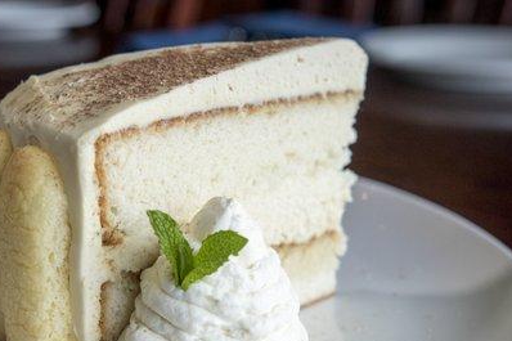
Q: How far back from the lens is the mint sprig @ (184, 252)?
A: Maybe 34.1 cm.
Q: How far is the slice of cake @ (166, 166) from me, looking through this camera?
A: 36.1 cm.
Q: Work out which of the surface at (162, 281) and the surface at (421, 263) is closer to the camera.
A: That's the surface at (162, 281).
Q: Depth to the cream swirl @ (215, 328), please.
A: It's about 33.7 cm away.
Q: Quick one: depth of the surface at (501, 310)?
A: Depth: 37.5 cm.
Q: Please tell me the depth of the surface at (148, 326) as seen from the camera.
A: The camera is 34.5 cm from the surface at (148, 326).
